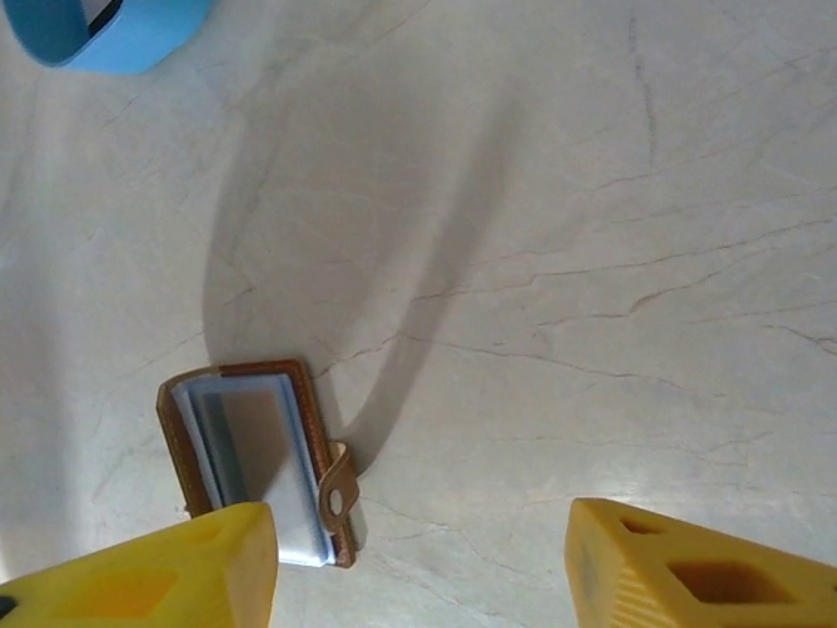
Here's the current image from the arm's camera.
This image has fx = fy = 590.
| camera range to the card holder at (244,431) | 28.4 cm. |
| the card holder at (244,431) lateral offset from jaws | Left 8.3 cm. |
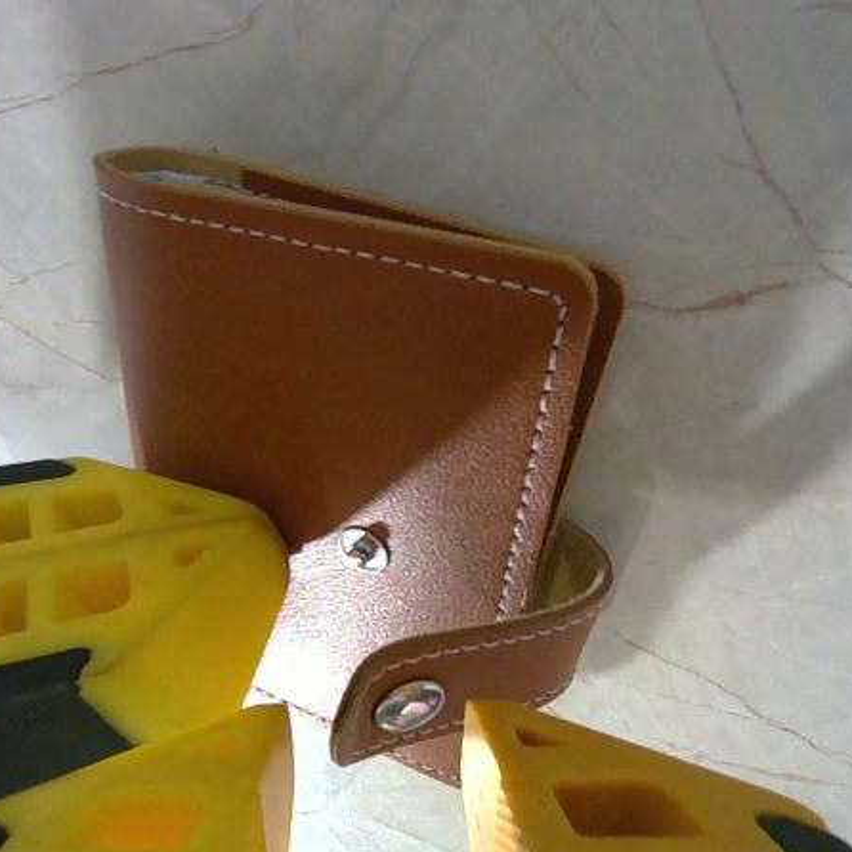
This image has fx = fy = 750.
| camera range to the card holder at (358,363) | 10.1 cm. |
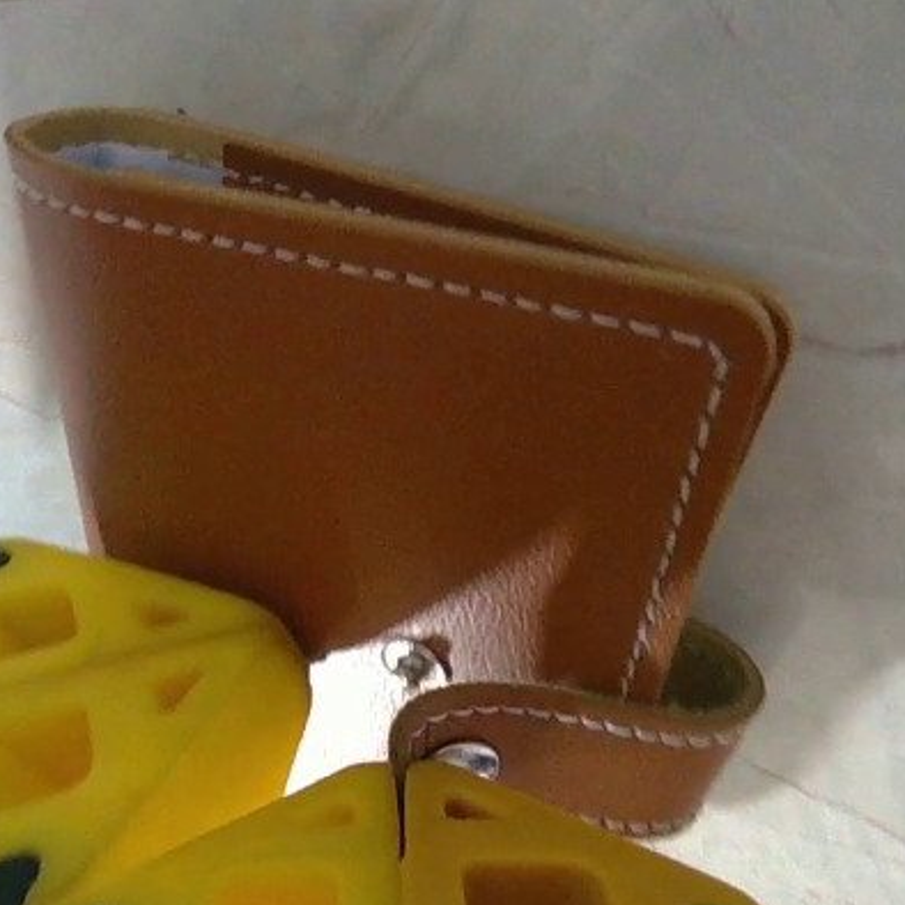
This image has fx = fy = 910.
| camera range to the card holder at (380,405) | 8.4 cm. |
